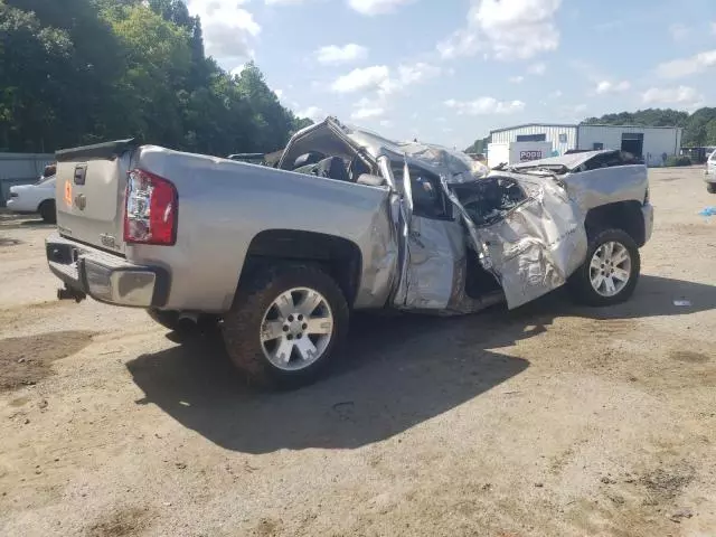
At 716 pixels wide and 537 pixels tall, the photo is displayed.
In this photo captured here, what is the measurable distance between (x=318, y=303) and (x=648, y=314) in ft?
11.5

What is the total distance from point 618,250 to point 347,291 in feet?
10.4

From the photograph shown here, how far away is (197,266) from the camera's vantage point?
12.0 feet

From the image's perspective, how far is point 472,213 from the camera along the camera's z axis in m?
6.02

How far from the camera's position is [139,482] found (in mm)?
3064

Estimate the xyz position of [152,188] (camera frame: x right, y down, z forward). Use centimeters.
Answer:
(-120, -47, 354)

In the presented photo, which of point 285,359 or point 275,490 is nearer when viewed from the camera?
point 275,490

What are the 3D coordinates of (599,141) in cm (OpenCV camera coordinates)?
(2499, -1316, 6259)

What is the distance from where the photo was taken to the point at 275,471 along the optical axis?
3.16m

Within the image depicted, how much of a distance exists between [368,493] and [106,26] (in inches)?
1324

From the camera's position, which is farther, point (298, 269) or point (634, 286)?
point (634, 286)

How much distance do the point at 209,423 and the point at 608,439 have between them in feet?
7.72

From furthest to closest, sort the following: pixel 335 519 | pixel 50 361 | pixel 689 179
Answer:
1. pixel 689 179
2. pixel 50 361
3. pixel 335 519

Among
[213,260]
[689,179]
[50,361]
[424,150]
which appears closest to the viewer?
[213,260]

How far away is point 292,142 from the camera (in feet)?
20.9

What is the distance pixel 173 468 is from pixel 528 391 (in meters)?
2.33

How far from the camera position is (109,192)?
388 centimetres

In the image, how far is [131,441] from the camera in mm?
3508

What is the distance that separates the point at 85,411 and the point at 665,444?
11.5ft

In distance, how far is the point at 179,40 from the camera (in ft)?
143

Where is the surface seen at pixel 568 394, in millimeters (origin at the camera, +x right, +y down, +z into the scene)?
(1407, 840, 4027)

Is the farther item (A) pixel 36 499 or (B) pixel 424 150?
(B) pixel 424 150

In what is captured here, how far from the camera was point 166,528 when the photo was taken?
2.69 metres
